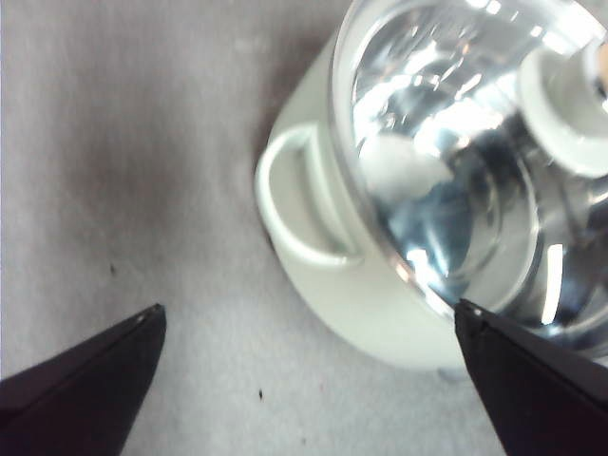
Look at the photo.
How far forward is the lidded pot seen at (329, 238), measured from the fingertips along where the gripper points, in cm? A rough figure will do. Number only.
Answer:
8
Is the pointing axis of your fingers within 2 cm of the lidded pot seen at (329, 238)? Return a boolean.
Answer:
true
